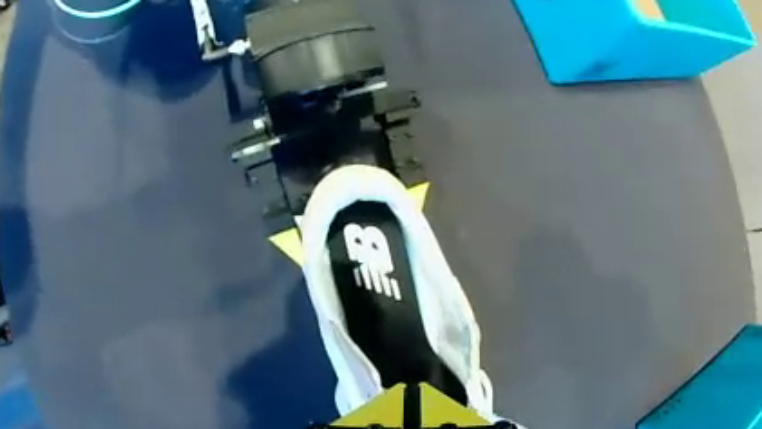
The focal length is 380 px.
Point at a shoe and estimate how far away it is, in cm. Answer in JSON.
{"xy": [395, 315], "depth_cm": 27.4}
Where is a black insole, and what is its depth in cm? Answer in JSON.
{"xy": [366, 243], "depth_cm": 27.1}
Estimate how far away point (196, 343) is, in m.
0.276
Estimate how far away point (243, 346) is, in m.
0.286
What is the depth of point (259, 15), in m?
0.175
